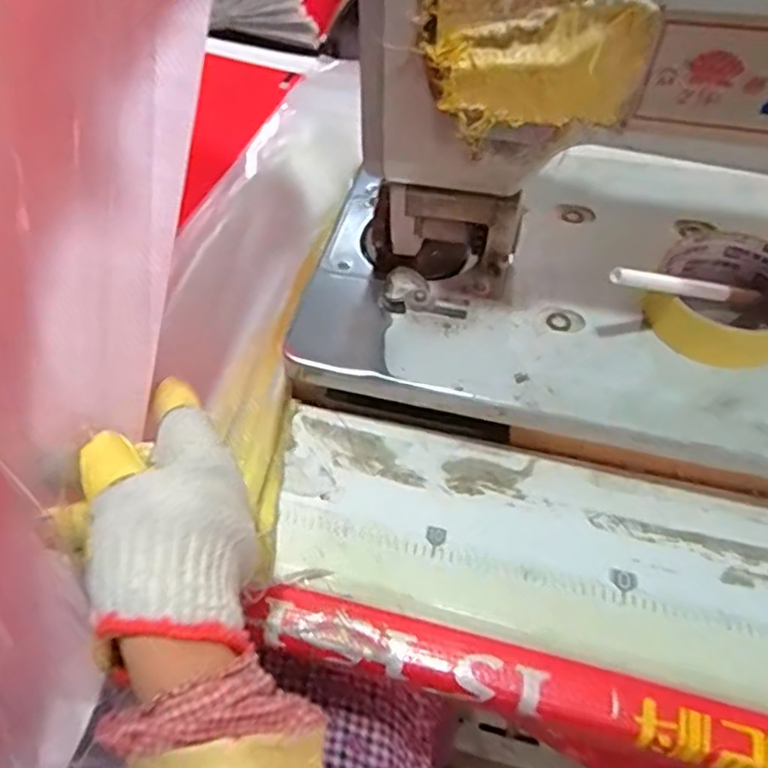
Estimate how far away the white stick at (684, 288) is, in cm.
36.6
